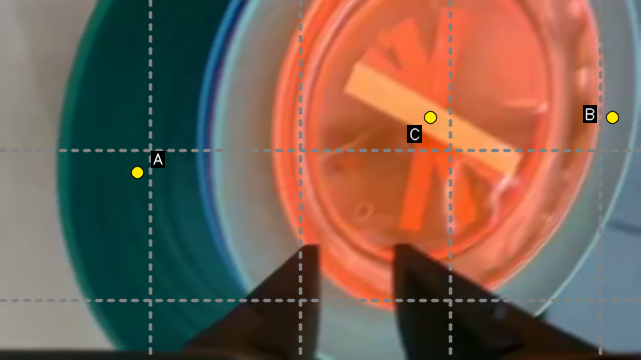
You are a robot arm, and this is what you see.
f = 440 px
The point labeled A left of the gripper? Yes.
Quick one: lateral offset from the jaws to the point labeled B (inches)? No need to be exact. Right: 5 in.
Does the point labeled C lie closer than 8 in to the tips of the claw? Yes.
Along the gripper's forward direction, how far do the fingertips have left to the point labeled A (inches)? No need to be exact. 2 in.
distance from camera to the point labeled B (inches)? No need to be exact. 8 in.
